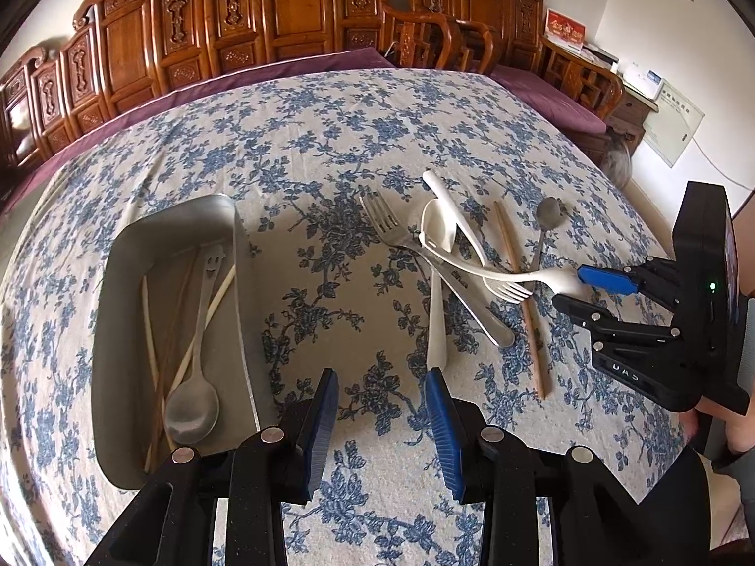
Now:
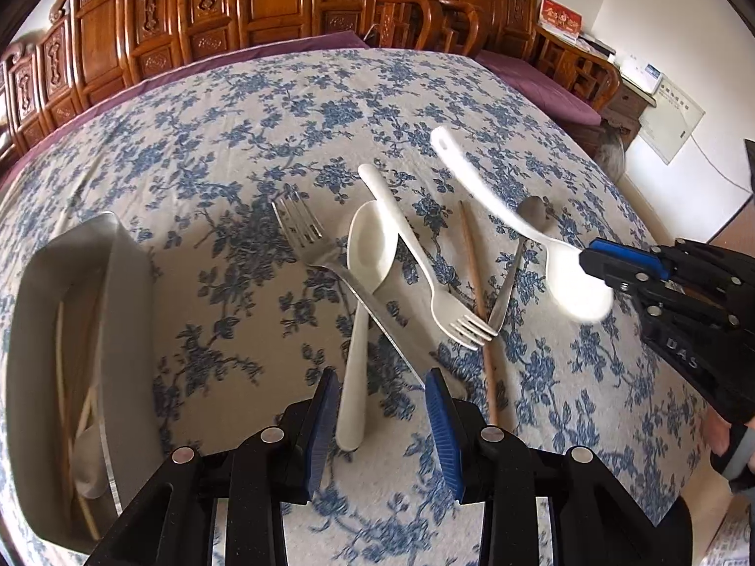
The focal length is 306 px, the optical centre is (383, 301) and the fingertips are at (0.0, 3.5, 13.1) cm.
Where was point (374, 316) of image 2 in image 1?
[446, 280]
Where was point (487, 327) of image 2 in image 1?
[524, 289]
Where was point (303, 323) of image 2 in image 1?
[392, 286]
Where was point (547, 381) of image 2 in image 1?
[569, 331]
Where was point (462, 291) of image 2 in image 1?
[503, 266]
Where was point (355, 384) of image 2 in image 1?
[437, 328]
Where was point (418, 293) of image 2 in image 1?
[472, 266]
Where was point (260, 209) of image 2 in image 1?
[342, 203]
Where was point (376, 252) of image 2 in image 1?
[440, 236]
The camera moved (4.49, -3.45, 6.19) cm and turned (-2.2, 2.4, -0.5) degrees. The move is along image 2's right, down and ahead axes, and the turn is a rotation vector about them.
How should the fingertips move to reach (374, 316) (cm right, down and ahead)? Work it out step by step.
Match in image 1: (446, 280)
Lens distortion: small
Corrected for the turn = (446, 280) rotated by (2.2, -2.4, 0.5) degrees = (433, 269)
Disparity in x = 433 − 374 = 59 px
Pixels from centre = 433 − 383 = 50 px
Depth = (focal length × move right − pixels from centre × move ahead) ÷ disparity = (306 × 4.49 − 50 × 6.19) ÷ 59 = (1373.94 − 309.5) ÷ 59 = 1064.44 ÷ 59 = 18.0 cm
Right of the camera = (x − centre x) × depth ÷ focal length = (374 − 383) × 18.0 ÷ 306 = -0.5 cm
Down from the camera = (y − centre y) × depth ÷ focal length = (316 − 301) × 18.0 ÷ 306 = 0.9 cm
Offset = (right, down, depth) − fingertips = (-0.5, 0.9, 18.0) − (0.0, 3.5, 13.1) = (-0.5, -2.6, 4.9) cm
Between the fingers? no
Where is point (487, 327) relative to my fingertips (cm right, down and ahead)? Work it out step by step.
Match in image 1: (524, 289)
Lens distortion: small
Corrected for the turn = (524, 289) rotated by (2.2, -2.4, 0.5) degrees = (509, 279)
Disparity in y = 279 − 327 = -48 px
Pixels from centre = 279 − 301 = -22 px
Depth = (focal length × move down − pixels from centre × move ahead) ÷ disparity = (306 × (-3.45) − (-22) × 6.19) ÷ (-48) = (-1055.7 − (-136.18)) ÷ (-48) = -919.52 ÷ (-48) = 19.2 cm
Right of the camera ≈ 6.9 cm
Down from the camera ≈ 1.7 cm
Offset = (right, down, depth) − fingertips = (6.9, 1.7, 19.2) − (0.0, 3.5, 13.1) = (6.9, -1.8, 6.1) cm
Between the fingers? no
